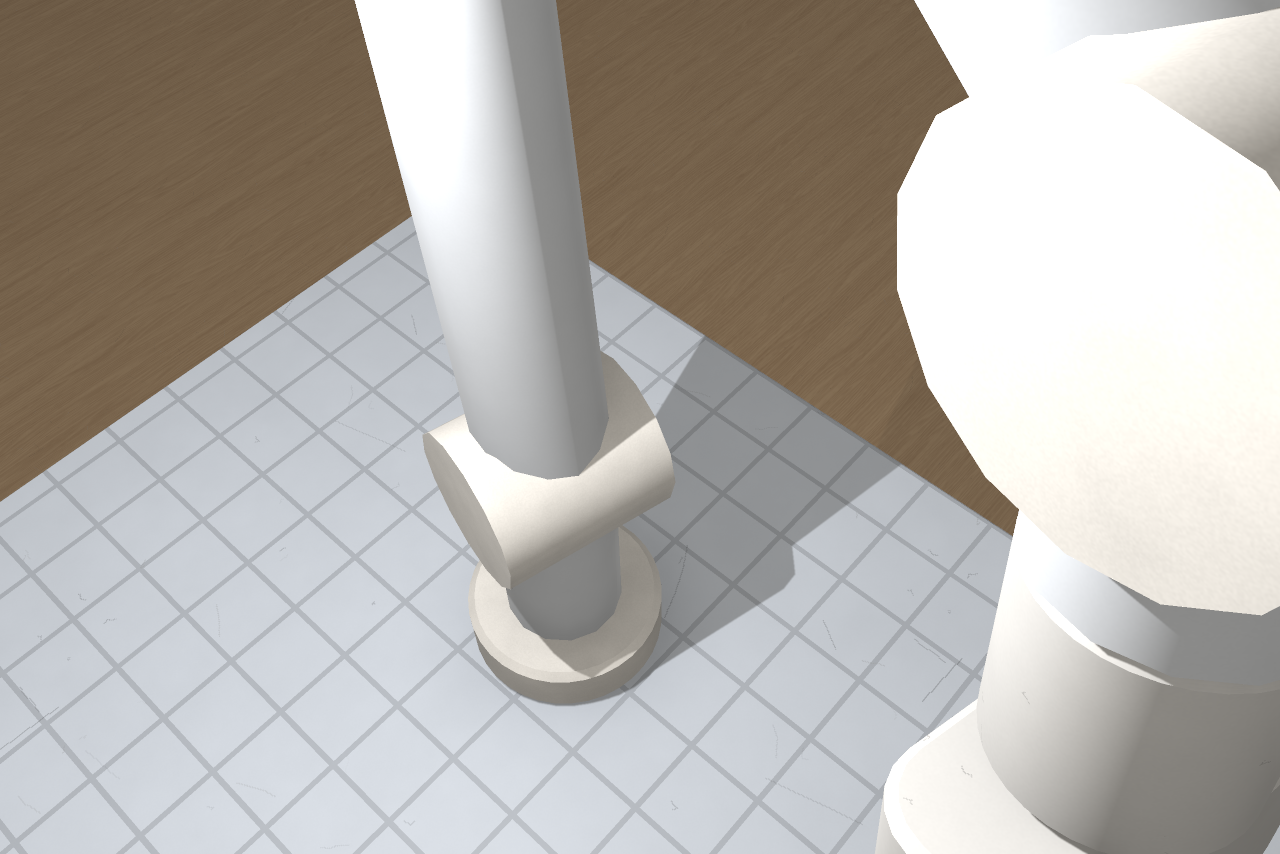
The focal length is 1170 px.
what depth is point <792, 67> at
No need to be exact.

2131 millimeters

What distance is point <546, 222> from the camera at? No need to be exact.

410 millimeters

what is distance of point <1255, 626> to the camera
No need to be exact.

190 millimeters

At what distance from the camera does point <943, 587> appear? No need to be exact.

680 millimeters

Where along the depth axis is point <480, 614>, counting from the camera? No need to be exact.

634 millimeters

